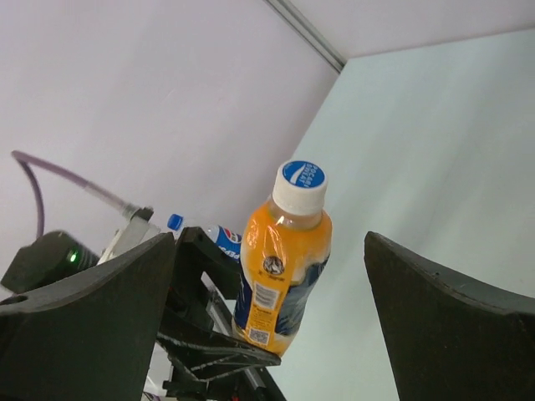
(1) If the tall yellow bottle near column 287, row 236 gets picked up only if it is not closer to the camera than the blue cap near column 175, row 220, does the tall yellow bottle near column 287, row 236 get picked up?
Solution: No.
(2) If a cursor moved straight across the picture from right to left, would it pass the white cap near column 299, row 188 before the blue cap near column 175, row 220?
Solution: Yes.
(3) To get the blue cap near column 175, row 220 sharp after focusing on the white cap near column 299, row 188, would the focus have to move closer in?
Solution: No.
(4) If the blue cap near column 175, row 220 swapped spots with whatever lies at the centre of the frame, would the centre item head right or left?
Solution: Left.
(5) Which one would leave more free room on a small plate if set down on it, the tall yellow bottle near column 287, row 236 or the white cap near column 299, row 188?
Solution: The white cap.
(6) Which one would be too big for the other's tight-fitting case, the tall yellow bottle near column 287, row 236 or the white cap near column 299, row 188?
Solution: The tall yellow bottle.
